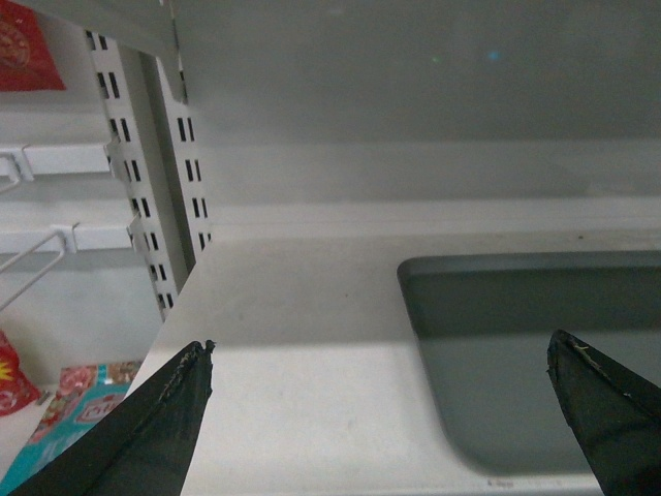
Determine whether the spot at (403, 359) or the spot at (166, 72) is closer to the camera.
spot at (403, 359)

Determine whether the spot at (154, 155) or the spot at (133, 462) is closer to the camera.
spot at (133, 462)

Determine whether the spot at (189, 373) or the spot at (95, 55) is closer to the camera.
spot at (189, 373)

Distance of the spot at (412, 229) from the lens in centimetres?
54.6

